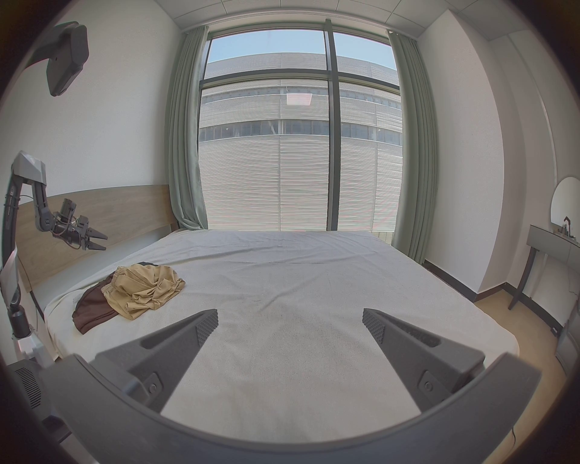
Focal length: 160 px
(1) If you measured straight from the point at [178, 227] to the point at [214, 96] with a ruler, what would you get (m)?
Solution: Roughly 1.46 meters.
(2) The point at [260, 235] and the point at [209, 285]: which of them is farther from the lens?
Solution: The point at [260, 235].
(3) Distance of the point at [214, 96] from camera < 0.9 meters? True or false?
Solution: False.
(4) Tell me the distance between the camera and the point at [178, 227]. Answer in m.
Solution: Roughly 1.43 meters.
(5) Is the point at [248, 162] less than 0.95 meters from the camera? True or false?
Solution: False.
